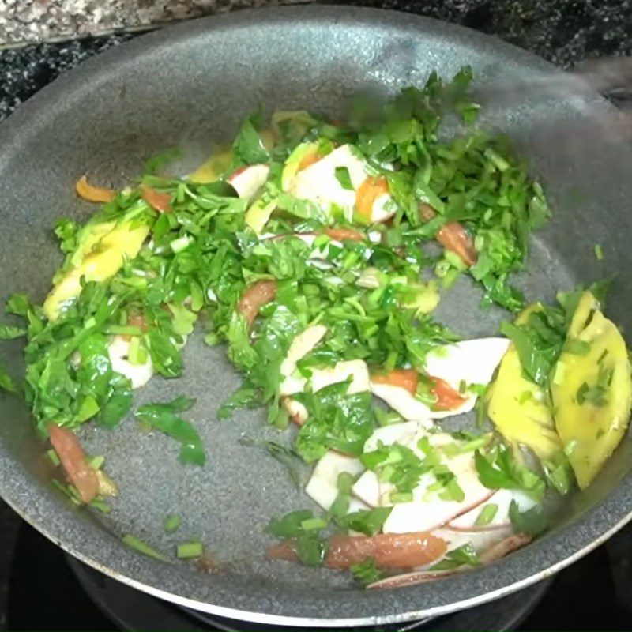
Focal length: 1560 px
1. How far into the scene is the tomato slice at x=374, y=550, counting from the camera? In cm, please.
The camera is 52.2 cm from the tomato slice at x=374, y=550.
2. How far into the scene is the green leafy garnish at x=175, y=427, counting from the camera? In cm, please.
The camera is 55.9 cm from the green leafy garnish at x=175, y=427.
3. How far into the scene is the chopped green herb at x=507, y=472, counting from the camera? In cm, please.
The camera is 54.1 cm from the chopped green herb at x=507, y=472.
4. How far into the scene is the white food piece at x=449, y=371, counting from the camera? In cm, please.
The camera is 57.3 cm from the white food piece at x=449, y=371.
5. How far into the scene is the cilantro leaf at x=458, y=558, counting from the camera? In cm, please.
The camera is 51.9 cm from the cilantro leaf at x=458, y=558.
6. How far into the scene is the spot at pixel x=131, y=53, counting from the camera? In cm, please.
The camera is 58.9 cm from the spot at pixel x=131, y=53.
